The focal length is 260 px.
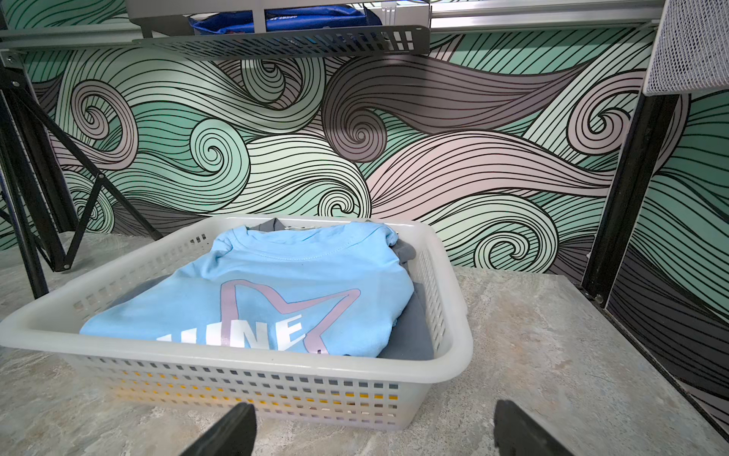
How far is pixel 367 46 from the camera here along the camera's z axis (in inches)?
14.94

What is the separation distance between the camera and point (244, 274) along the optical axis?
31.2cm

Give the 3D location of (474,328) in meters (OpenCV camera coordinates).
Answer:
(0.139, 0.125, 0.336)

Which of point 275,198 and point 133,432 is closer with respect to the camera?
point 133,432

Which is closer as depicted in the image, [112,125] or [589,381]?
[589,381]

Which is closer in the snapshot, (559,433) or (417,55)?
(559,433)

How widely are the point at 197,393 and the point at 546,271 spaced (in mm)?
574

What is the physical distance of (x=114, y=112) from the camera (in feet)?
1.785

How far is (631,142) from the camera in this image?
0.395 m

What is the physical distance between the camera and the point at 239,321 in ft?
0.747

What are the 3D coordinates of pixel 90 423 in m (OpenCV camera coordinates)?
(-0.238, 0.157, 0.218)

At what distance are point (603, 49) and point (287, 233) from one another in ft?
1.742

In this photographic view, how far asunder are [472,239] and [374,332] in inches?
13.94

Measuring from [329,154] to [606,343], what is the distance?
0.488 m

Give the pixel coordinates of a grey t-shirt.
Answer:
(410, 336)

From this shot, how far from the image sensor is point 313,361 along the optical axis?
175 mm

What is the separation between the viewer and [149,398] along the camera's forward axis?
23.3 centimetres

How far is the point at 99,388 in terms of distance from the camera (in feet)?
0.786
